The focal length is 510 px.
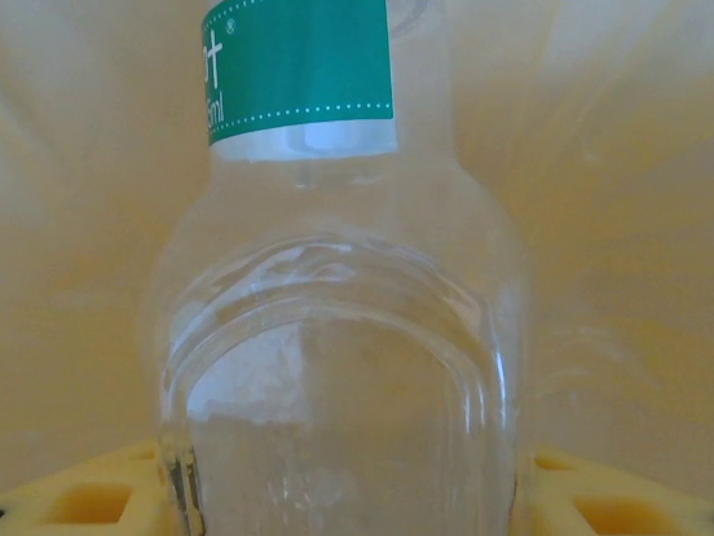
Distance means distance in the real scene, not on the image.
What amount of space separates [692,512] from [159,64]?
0.303m

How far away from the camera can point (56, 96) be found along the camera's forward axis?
0.286m

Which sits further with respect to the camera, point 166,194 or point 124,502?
point 166,194

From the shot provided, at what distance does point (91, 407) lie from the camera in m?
0.272

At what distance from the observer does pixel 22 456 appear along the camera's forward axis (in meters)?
0.271

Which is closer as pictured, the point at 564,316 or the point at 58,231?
the point at 564,316

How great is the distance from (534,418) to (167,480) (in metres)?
0.225

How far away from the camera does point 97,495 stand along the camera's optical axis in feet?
0.222

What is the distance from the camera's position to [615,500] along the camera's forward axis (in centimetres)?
6.7

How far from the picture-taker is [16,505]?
6.5 centimetres

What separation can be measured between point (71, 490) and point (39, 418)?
0.825ft

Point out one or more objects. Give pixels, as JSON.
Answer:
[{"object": "green label", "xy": [304, 58]}]

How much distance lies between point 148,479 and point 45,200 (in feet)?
0.869

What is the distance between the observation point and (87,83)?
286mm

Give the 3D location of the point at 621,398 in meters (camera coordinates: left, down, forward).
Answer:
(-0.133, 0.065, 0.254)

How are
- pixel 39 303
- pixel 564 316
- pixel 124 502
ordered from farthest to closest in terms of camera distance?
pixel 39 303
pixel 564 316
pixel 124 502

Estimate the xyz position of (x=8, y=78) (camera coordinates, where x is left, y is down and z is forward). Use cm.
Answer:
(20.0, -10.9, 28.8)

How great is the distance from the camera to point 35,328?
0.908 ft
